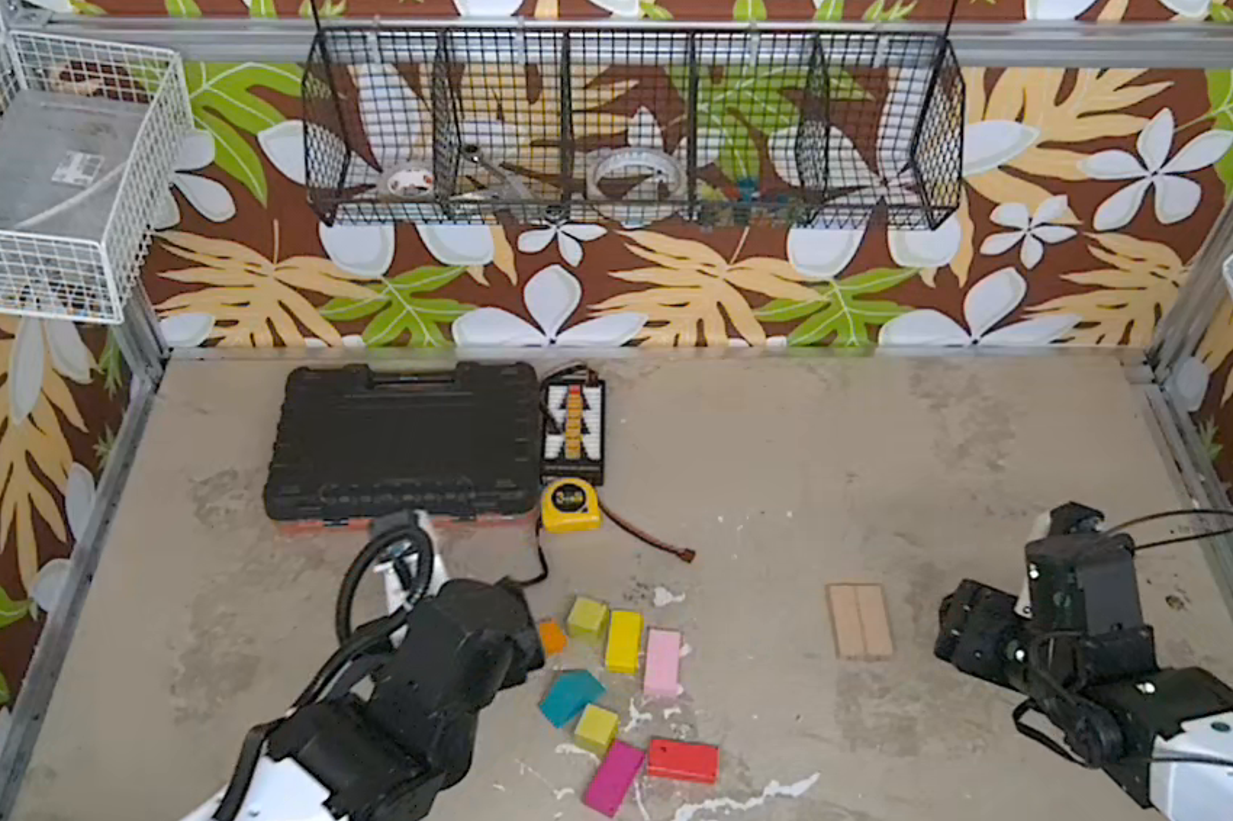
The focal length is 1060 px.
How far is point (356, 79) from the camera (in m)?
0.987
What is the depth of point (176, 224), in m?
1.134
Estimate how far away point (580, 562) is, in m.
1.052
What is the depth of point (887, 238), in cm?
115.3
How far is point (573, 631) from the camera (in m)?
0.989
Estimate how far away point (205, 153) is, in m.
1.055
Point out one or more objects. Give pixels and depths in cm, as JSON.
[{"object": "natural wood plank block", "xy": [860, 624], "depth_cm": 99.0}, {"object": "red wood block", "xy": [688, 762], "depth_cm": 92.0}, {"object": "magenta wood block", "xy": [608, 786], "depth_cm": 90.4}, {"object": "black and red tool case", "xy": [354, 448], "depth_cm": 109.8}, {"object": "yellow tape measure", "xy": [569, 504], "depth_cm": 107.0}, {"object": "teal wood block", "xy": [565, 692], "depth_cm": 96.8}]
